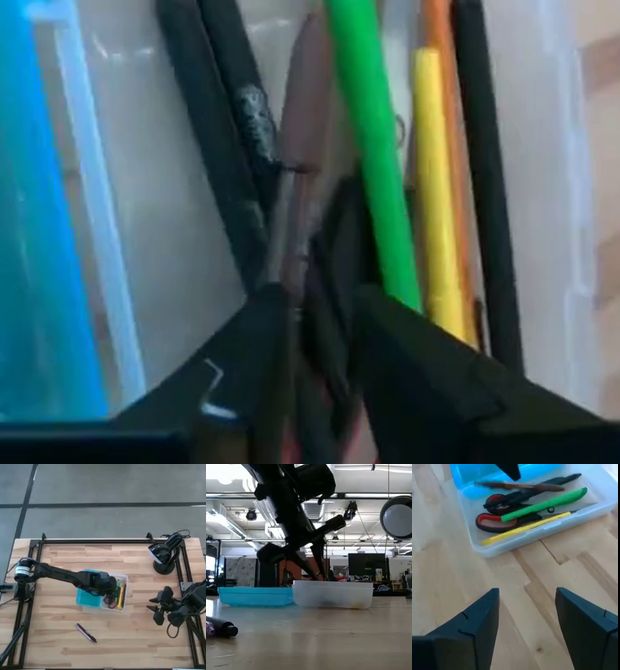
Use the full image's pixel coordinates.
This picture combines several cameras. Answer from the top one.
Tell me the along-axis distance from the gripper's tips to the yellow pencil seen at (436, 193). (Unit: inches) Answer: 2.2 inches
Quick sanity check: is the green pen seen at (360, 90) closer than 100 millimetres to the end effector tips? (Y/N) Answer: Y
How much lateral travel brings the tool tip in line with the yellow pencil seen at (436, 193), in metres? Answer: 0.038 metres right
